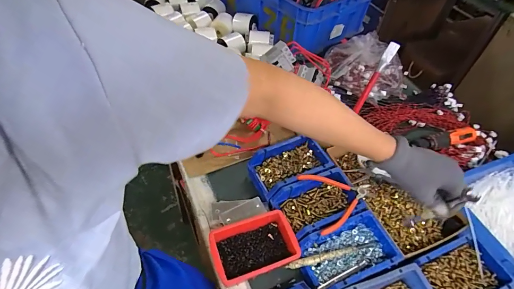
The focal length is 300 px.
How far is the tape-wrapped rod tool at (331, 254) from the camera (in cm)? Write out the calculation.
Edge pixels: (285, 268), (377, 242)
Actual span across the line of sight ~ 17.2 cm
Span in the image = sqrt((377 - 285)**2 + (268 - 242)**2) = 96 px
Depth = focal length * actual span / span in the image = 300 * 17.2 / 96 = 53.8 cm
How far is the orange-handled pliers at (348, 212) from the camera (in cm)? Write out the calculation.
Edge pixels: (297, 176), (369, 185)
Actual span across the line of sight ~ 14.1 cm
Span in the image = sqrt((369 - 297)**2 + (185 - 176)**2) = 73 px
Depth = focal length * actual span / span in the image = 300 * 14.1 / 73 = 57.9 cm
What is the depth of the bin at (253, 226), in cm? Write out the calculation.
Edge pixels: (212, 262), (293, 231)
Actual span across the line of sight ~ 16.0 cm
Span in the image = sqrt((293 - 212)**2 + (262 - 231)**2) = 87 px
Depth = focal length * actual span / span in the image = 300 * 16.0 / 87 = 55.2 cm
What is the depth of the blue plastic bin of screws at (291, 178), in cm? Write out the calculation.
Edge pixels: (252, 183), (321, 147)
Actual span across the line of sight ~ 17.1 cm
Span in the image = sqrt((321 - 252)**2 + (183 - 147)**2) = 78 px
Depth = focal length * actual span / span in the image = 300 * 17.1 / 78 = 65.8 cm
